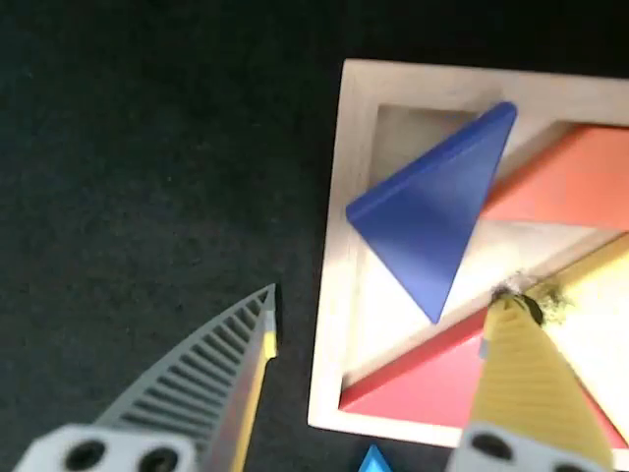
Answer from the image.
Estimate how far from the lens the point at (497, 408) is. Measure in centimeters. 8.5 cm
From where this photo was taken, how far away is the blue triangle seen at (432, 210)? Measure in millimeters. 114 mm
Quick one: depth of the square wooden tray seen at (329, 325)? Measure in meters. 0.142 m
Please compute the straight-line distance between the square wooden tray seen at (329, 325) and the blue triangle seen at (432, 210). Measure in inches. 2.0 in
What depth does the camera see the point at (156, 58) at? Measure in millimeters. 118 mm
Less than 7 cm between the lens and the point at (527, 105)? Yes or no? No
